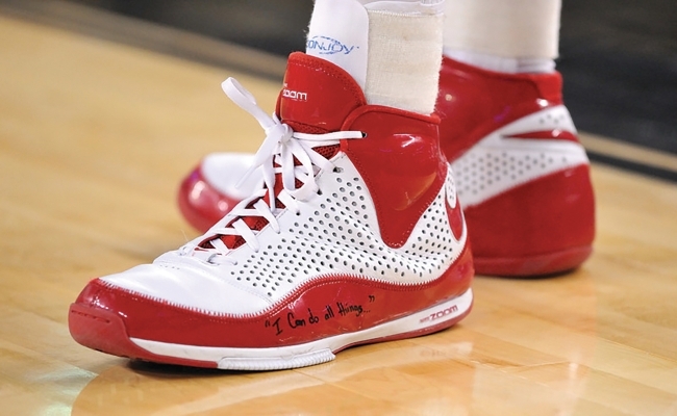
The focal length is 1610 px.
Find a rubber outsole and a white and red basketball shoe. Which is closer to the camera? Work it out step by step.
Rubber outsole: pixel (253, 358), depth ~ 105.0 cm
White and red basketball shoe: pixel (487, 166), depth ~ 130.7 cm
Comparison: 105.0 < 130.7
Closer to the camera: rubber outsole
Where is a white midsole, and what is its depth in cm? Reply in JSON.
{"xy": [318, 345], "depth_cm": 108.0}
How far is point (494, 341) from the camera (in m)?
1.152
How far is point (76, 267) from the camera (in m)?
1.277
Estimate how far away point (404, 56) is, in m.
1.118
